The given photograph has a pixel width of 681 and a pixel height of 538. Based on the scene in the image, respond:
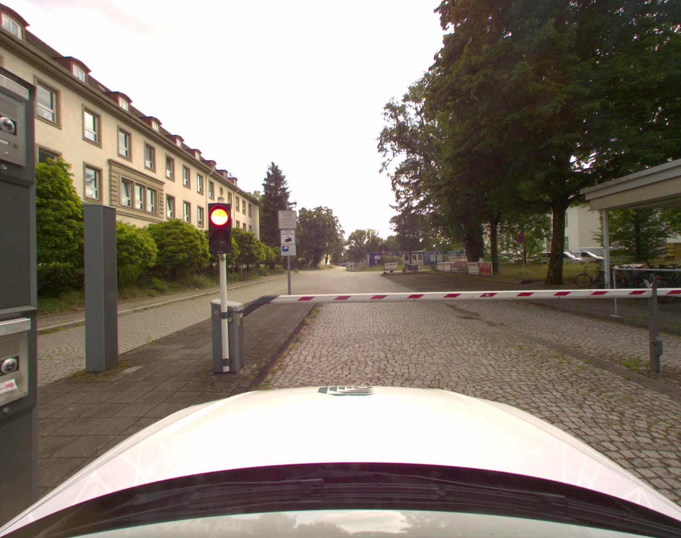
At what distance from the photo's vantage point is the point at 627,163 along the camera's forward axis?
12.3m

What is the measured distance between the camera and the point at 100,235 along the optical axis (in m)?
12.3

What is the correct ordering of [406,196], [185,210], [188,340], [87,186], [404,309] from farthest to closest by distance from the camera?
1. [406,196]
2. [185,210]
3. [87,186]
4. [404,309]
5. [188,340]

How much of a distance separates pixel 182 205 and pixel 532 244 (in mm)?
38772

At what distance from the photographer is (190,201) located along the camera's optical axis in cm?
3291

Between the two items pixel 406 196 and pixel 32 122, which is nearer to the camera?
pixel 32 122

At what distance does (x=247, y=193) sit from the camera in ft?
160

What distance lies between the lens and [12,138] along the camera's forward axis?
1.44 meters

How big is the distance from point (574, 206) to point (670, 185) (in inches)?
471

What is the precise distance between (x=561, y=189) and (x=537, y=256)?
29234 mm

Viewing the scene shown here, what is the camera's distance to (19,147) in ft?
4.77

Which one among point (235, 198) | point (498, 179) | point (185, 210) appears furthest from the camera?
point (235, 198)

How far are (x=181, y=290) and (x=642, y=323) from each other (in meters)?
20.9

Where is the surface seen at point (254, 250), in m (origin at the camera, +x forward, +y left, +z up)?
(32.61, 8.37, 1.79)

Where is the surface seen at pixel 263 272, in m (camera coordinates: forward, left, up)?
(43.92, 10.12, -0.46)

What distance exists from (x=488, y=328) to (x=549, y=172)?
879cm

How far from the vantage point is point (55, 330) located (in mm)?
9745

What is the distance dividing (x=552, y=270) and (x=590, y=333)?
35.8 feet

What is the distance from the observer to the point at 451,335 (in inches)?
280

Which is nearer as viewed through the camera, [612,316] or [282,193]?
[612,316]

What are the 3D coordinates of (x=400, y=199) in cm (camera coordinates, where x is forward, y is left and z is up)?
(4631, -837, 956)

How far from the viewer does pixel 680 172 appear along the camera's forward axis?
8564mm

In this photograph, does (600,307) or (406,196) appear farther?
(406,196)
